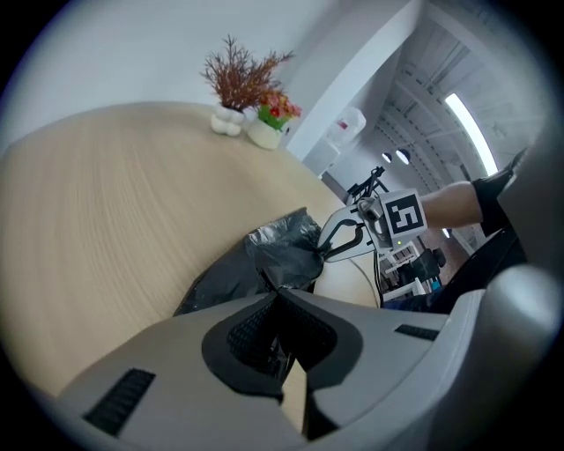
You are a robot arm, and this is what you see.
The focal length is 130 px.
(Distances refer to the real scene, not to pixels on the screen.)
The distance of point (307,308) from point (186,235) is about 17.1cm.
Measured from the camera, point (307,308) is 7.6cm away.
In this image, the depth of point (270,166) is roughly 38.0cm.
In this photo, of point (186,235) and point (274,175), the more distant one is point (274,175).
